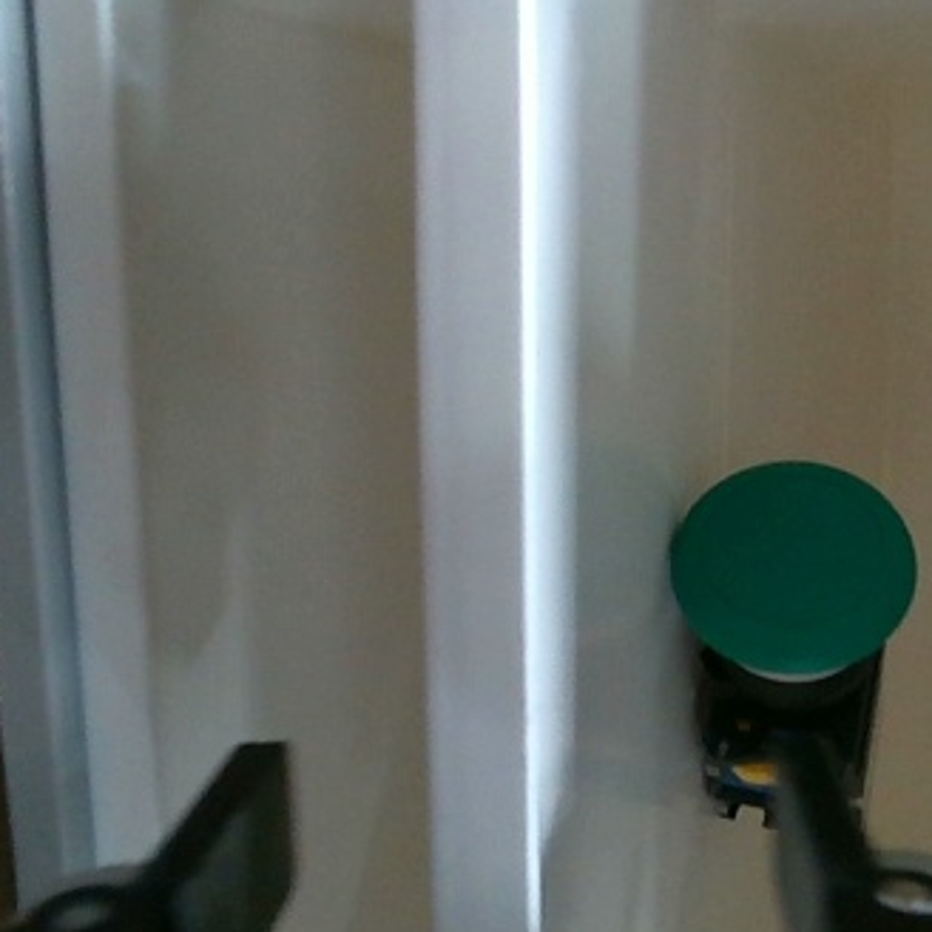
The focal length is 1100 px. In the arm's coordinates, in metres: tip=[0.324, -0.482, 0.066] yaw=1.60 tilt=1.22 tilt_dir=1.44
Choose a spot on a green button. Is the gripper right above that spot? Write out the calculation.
Green button: pixel (797, 561)
Going straight down, the gripper lands at: (536, 783)
Gap right in the picture ≈ 0.029 m
Gap up in the picture ≈ 0.028 m
Picture right, in the arm's axes = (cos(yaw), sin(yaw)) = (cos(1.60), sin(1.60)) = (-0.029, 1.000)
Picture up, in the arm's axes = (-sin(yaw), cos(yaw)) = (-1.000, -0.029)
Move = gap right × picture right + gap up × picture up = 0.029 × (-0.029, 1.000) + 0.028 × (-1.000, -0.029) = (-0.029, 0.028) m
Goal = tip + move = (0.324, -0.482) + (-0.029, 0.028) = (0.295, -0.454) m
Length of the move = √((-0.029)² + 0.028²) = 0.040 m
Lined up (within 0.02 m)? 0.040 ≥ 0.02, so no
